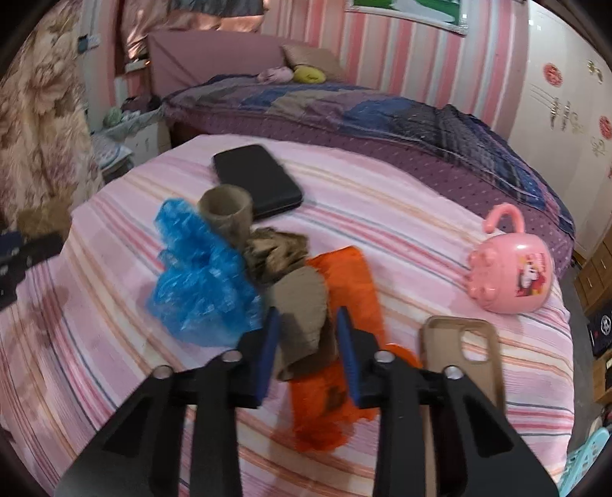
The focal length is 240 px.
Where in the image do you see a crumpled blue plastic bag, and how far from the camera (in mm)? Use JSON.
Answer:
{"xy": [203, 283], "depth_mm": 120}

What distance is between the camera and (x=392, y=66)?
1791 mm

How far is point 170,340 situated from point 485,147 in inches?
39.86

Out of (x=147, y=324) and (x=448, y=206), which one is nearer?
(x=147, y=324)

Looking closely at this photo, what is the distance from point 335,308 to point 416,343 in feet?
0.227

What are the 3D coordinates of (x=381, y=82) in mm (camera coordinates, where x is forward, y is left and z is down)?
(1968, -804, -1809)

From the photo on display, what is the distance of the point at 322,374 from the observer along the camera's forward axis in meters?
0.116

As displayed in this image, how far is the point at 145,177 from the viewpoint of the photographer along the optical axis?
11.04 inches

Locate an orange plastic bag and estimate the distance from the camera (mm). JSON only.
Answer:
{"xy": [355, 286], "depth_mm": 152}

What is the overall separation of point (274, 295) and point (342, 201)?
156mm

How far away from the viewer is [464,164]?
0.547 m

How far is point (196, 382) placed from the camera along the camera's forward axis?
0.061 meters

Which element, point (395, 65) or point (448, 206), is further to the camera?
point (395, 65)

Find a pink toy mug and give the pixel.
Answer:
(511,277)

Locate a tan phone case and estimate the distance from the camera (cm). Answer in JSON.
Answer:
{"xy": [463, 352], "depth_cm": 14.0}

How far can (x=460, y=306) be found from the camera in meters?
0.170

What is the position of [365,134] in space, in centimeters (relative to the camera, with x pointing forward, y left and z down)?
(64.9, -18.0, -36.0)

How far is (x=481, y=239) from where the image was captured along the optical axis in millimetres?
228

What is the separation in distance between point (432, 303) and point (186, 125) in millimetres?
1300

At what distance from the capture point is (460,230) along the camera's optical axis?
233mm

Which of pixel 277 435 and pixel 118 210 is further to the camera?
pixel 118 210

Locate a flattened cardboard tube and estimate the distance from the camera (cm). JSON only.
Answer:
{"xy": [302, 310], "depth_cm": 12.1}

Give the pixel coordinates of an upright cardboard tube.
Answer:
(228,210)
